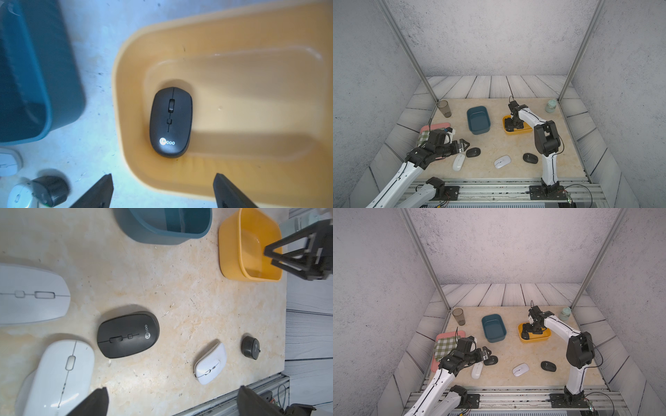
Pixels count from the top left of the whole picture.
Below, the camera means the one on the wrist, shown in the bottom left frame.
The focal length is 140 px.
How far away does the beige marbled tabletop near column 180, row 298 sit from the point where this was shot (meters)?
It's roughly 0.292 m from the lens.
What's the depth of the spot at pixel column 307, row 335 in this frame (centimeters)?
That's 63.9 cm.
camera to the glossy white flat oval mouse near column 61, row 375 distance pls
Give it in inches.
Roughly 6.4 in.
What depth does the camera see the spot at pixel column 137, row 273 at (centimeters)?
That's 23.8 cm.
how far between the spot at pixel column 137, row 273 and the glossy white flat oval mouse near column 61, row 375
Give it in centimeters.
I'd say 16.4 cm.
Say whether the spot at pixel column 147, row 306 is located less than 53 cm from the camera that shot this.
yes
